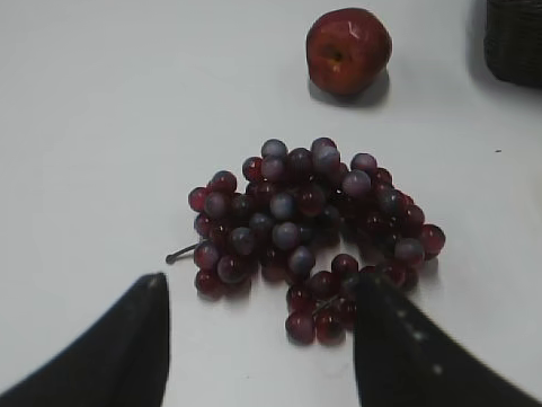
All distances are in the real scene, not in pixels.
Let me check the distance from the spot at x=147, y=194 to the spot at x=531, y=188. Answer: 296 mm
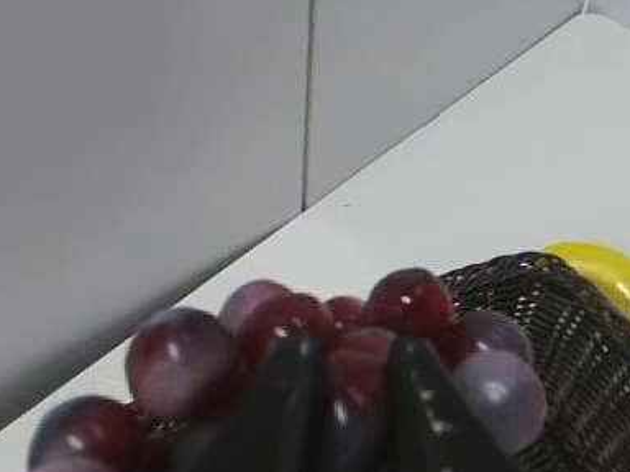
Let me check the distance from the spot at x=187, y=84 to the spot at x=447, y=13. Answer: 250 mm
